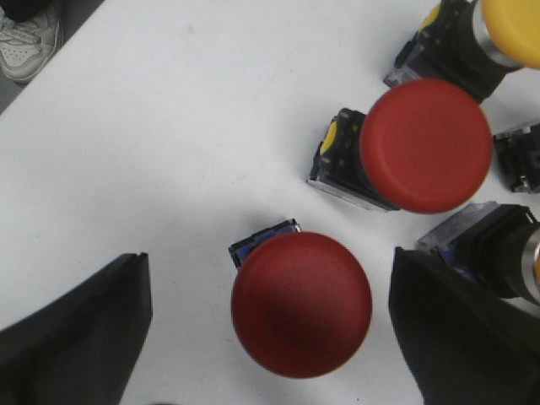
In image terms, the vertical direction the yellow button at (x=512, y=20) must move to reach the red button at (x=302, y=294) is down.
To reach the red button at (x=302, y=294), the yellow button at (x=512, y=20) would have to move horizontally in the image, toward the left.
